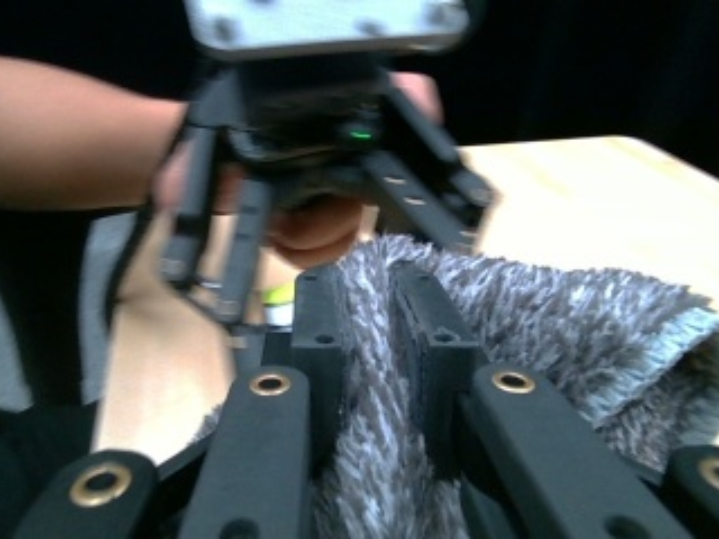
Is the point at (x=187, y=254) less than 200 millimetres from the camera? yes
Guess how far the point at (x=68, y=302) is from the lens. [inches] 16.4 inches
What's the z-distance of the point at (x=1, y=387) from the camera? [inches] 38.3 inches
